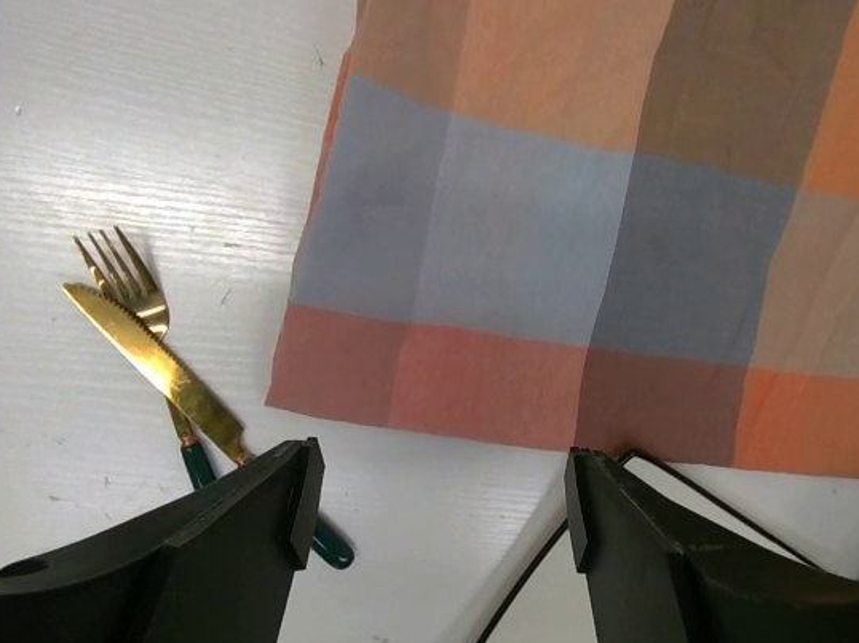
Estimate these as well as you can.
Would you agree or disagree with calling it a mistake to say the fork at (136, 291) is left of the gripper from the camera's view? disagree
In standard image coordinates, is the x value of the dark green handle at (197, 461) greater than half the image width? no
In a NumPy image array indexed as img[row, col] with row 0 at the top, is the row index of the dark green handle at (197, 461) smaller than that of the fork at (136, 291)? no
